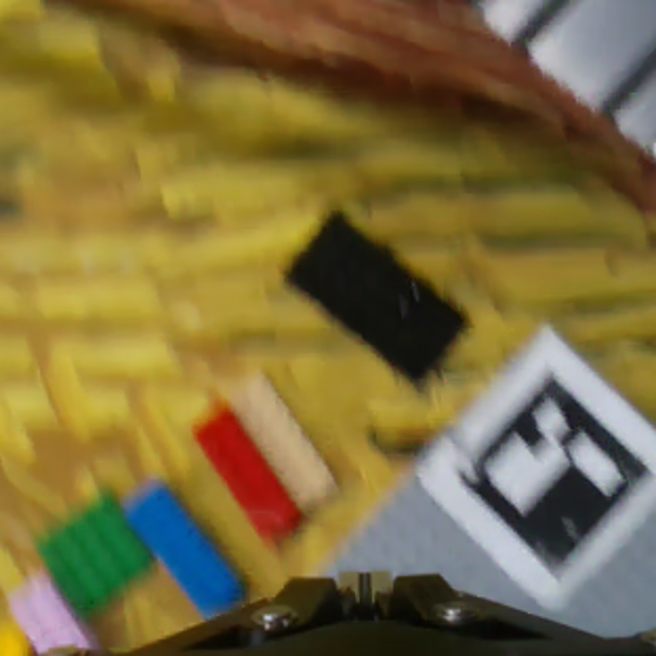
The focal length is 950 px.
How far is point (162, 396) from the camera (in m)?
0.339
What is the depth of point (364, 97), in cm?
33.4
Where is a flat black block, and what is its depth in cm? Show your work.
Location: (375, 293)
Edges: (309, 242), (446, 352)
Apparent span = √((446 − 309)² + (352 − 242)²) = 176 px
True span ≈ 6.3 cm
Depth = focal length × true span / apparent span = 950 × 6.3 / 176 = 34.0 cm
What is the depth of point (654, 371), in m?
0.335
